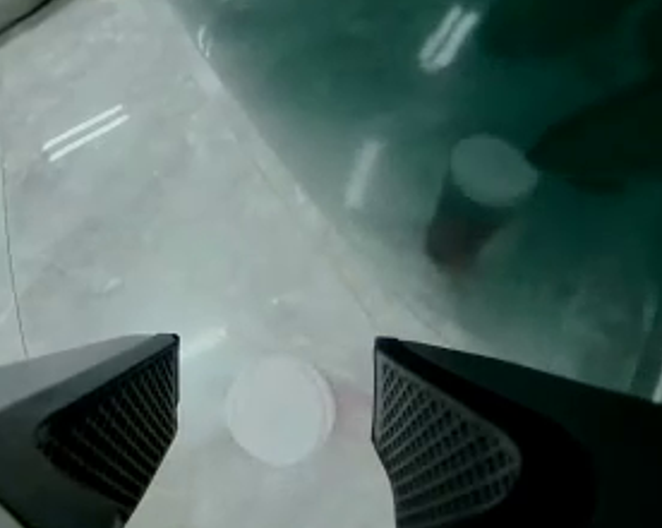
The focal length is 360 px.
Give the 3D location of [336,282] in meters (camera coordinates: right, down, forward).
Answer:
(0.007, 0.021, 0.424)

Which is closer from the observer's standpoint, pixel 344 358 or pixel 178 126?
pixel 344 358

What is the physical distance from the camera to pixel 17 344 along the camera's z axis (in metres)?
0.386

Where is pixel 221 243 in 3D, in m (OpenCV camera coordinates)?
(-0.135, -0.022, 0.438)

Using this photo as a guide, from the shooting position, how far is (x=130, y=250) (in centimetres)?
43.3

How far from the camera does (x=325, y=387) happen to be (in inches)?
15.23

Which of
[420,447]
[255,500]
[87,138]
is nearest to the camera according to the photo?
[420,447]

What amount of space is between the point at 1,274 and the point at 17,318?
0.276 ft

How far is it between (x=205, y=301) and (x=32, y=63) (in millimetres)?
742

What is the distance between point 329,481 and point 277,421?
0.259 ft

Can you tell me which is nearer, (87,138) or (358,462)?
(358,462)

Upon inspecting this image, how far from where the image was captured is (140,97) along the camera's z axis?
52.7 centimetres

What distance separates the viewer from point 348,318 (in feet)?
1.347

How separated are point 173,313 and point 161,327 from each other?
2.2 centimetres

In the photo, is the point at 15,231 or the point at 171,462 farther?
the point at 15,231

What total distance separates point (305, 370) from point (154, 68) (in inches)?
22.74

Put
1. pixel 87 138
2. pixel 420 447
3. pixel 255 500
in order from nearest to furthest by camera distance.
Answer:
1. pixel 420 447
2. pixel 255 500
3. pixel 87 138

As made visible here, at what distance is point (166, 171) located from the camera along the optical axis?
1.554ft

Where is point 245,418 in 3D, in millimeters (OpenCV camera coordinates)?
(-84, 164, 375)

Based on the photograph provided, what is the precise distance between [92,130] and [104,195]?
0.492 feet

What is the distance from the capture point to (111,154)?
1.588ft

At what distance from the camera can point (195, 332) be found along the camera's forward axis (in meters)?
0.403

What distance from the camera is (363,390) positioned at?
1.265 ft
